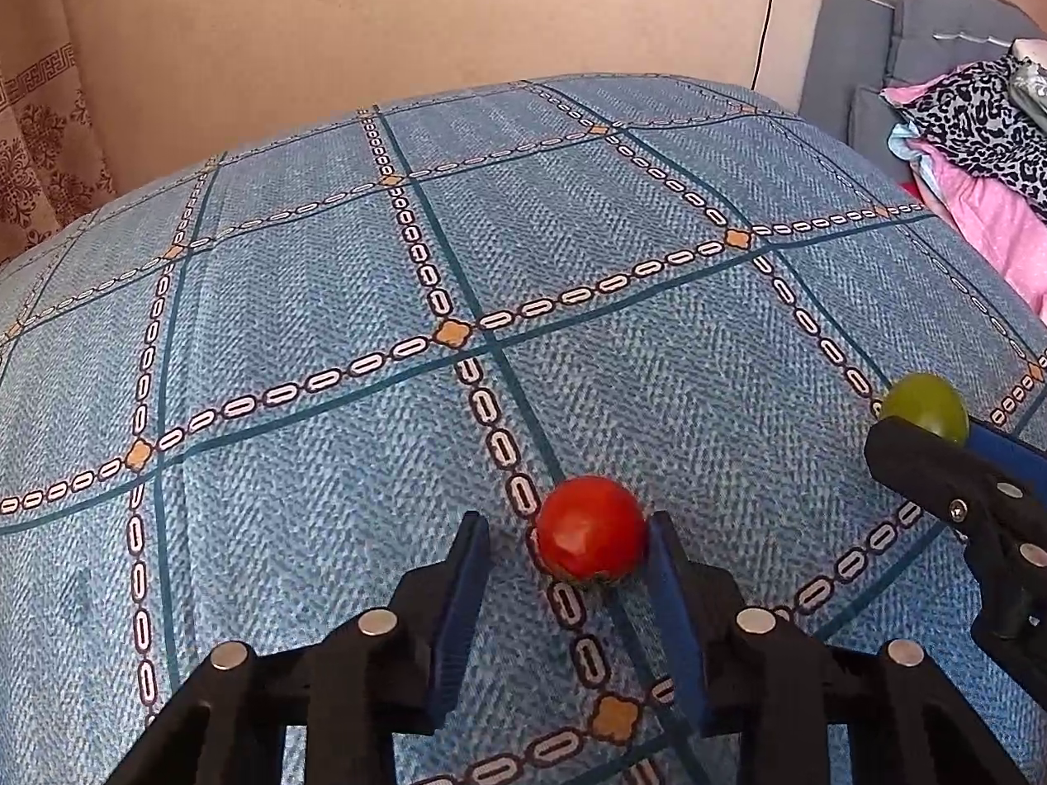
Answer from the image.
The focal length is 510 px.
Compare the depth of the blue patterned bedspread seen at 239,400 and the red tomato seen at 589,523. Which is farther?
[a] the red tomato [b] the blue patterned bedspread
b
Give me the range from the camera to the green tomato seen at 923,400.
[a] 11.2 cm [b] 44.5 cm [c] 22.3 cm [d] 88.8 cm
a
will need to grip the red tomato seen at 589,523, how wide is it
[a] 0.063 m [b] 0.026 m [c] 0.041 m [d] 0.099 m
b
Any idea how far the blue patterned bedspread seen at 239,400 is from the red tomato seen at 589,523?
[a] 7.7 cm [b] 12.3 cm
b
